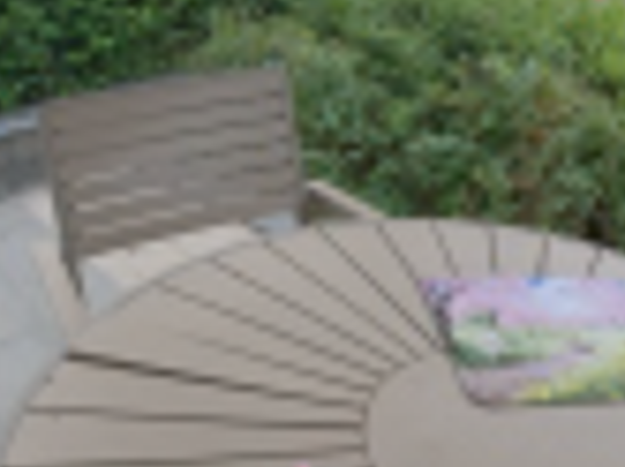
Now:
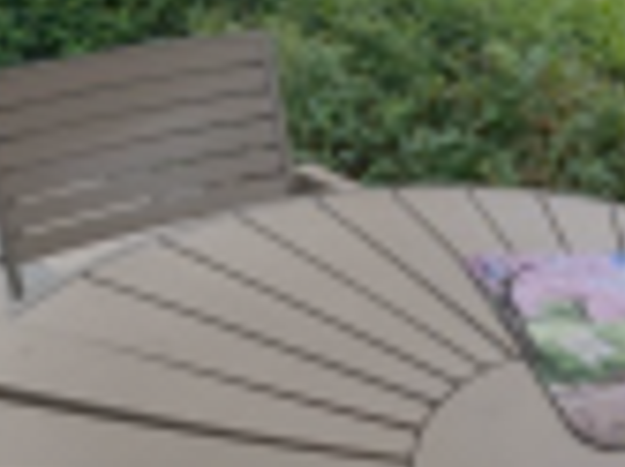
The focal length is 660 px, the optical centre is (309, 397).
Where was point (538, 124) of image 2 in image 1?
[529, 133]
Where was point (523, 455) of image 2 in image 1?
[432, 408]
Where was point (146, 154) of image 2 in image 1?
[183, 171]
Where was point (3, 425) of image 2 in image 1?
[118, 383]
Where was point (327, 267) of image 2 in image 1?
[323, 284]
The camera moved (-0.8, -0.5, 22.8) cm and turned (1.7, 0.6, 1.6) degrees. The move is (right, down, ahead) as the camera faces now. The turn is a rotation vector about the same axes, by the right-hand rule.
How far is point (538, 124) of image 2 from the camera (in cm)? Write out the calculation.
In image 1: (529, 133)
Lens distortion: too large to triangulate
Depth ≈ 185.0 cm
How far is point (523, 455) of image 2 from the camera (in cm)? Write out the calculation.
In image 1: (432, 408)
Lens distortion: too large to triangulate
Depth ≈ 30.8 cm
